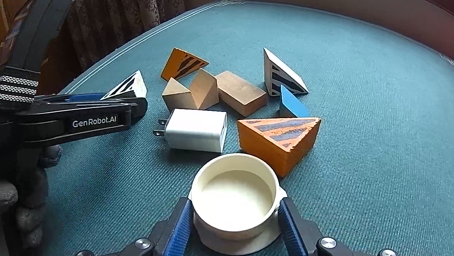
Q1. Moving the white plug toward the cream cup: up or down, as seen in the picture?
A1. down

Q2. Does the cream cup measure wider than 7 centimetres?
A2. no

